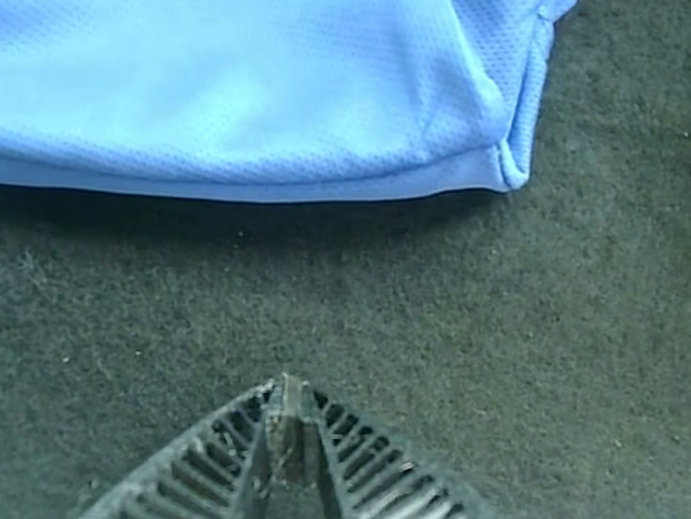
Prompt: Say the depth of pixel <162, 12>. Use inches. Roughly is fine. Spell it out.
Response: Six inches

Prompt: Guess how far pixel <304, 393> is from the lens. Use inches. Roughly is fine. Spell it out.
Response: Five inches

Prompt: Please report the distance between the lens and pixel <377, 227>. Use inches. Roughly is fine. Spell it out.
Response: Six inches

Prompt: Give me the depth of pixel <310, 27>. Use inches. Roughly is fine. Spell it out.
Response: Six inches

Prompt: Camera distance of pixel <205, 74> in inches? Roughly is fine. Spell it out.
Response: Five inches

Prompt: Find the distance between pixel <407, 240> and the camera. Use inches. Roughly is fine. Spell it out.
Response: Six inches

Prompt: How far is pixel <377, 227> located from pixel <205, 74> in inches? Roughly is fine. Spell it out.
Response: Two inches

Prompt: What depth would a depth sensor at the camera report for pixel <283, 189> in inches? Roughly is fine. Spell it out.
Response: Five inches

